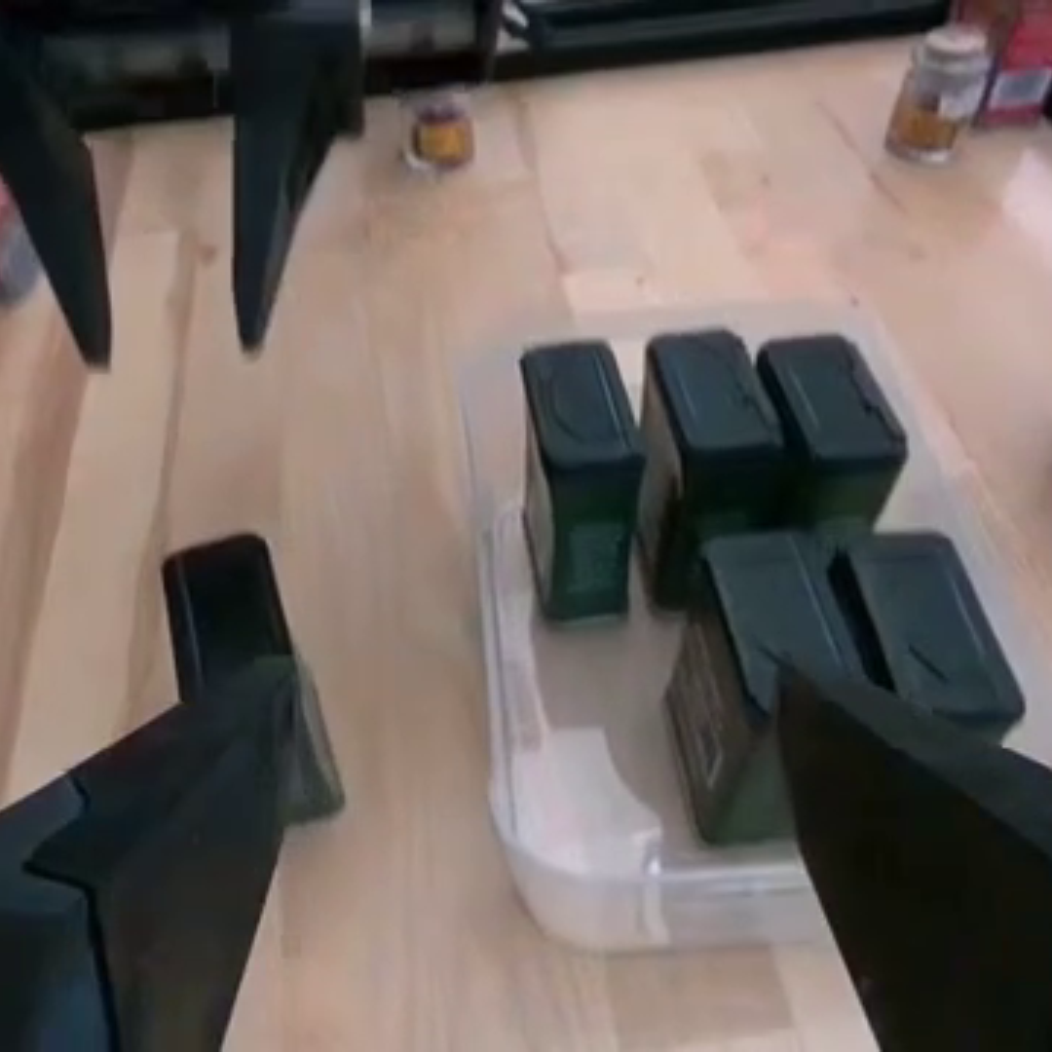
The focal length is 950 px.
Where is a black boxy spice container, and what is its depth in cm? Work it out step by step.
Location: (845, 439)
Edges: (787, 438), (896, 416)
Span in the image = √((896 − 787)² + (438 − 416)²) = 111 px
Real span ≈ 3.3 cm
Depth = focal length × real span ÷ span in the image = 950 × 3.3 ÷ 111 = 28.2 cm
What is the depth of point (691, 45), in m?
0.61
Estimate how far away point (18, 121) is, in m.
0.22
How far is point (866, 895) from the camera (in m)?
0.09
